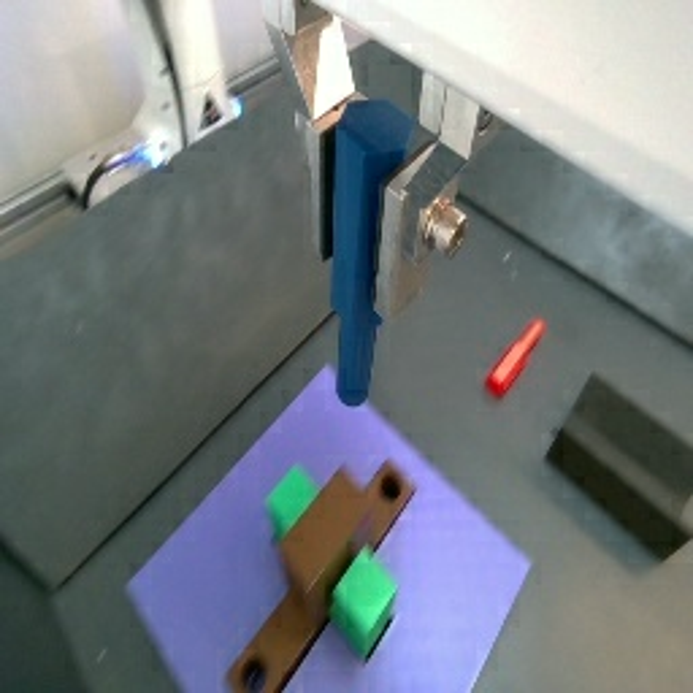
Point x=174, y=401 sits 0.436 metres from the camera.
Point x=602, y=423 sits 0.451 metres from the camera.
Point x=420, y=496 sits 0.370 metres from the camera.
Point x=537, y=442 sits 0.456 metres from the camera.
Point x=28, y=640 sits 0.325 metres from the camera.
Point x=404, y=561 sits 0.342 metres from the camera.
